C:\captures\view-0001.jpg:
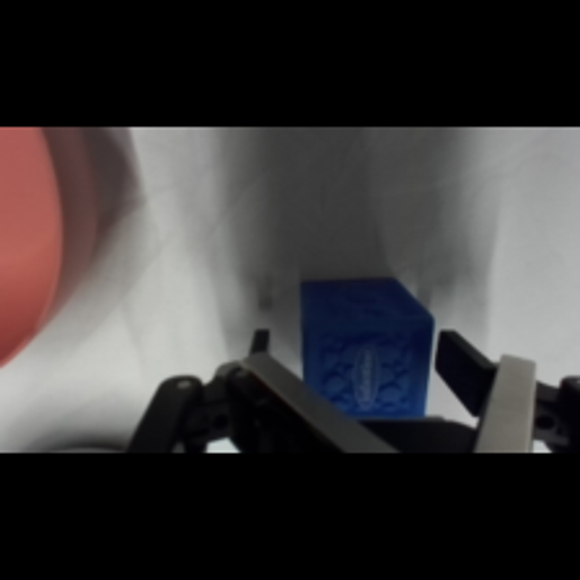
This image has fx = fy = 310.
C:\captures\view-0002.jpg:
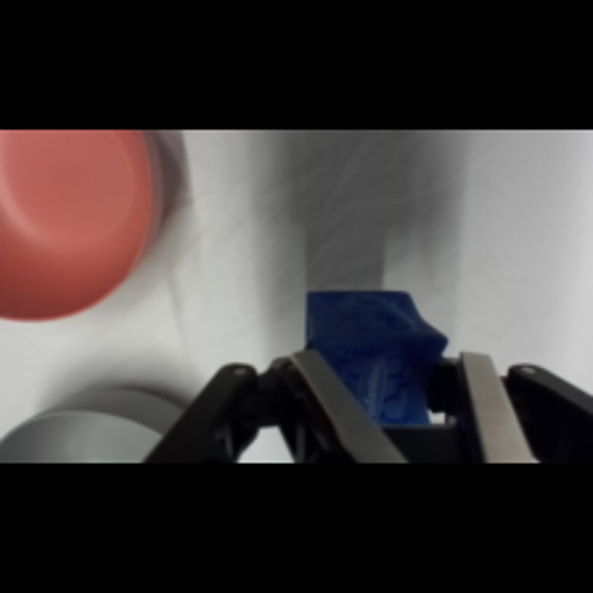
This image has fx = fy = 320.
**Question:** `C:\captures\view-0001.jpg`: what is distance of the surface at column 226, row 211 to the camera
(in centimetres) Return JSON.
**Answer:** {"value_cm": 15.5}

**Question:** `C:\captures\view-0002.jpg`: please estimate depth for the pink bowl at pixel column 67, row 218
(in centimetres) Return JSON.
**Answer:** {"value_cm": 22.9}

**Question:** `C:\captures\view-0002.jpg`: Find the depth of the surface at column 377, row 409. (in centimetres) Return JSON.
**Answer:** {"value_cm": 12.9}

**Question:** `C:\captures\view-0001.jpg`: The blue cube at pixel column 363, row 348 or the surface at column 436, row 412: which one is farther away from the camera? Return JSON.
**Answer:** {"value": "surface at column 436, row 412"}

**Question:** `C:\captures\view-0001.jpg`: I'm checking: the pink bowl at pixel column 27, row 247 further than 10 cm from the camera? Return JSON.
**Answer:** {"value": true}

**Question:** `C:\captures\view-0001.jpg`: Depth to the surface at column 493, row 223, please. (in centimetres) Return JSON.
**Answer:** {"value_cm": 15.5}

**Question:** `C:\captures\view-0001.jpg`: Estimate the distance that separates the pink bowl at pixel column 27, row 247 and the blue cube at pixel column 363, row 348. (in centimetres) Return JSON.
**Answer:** {"value_cm": 17.9}

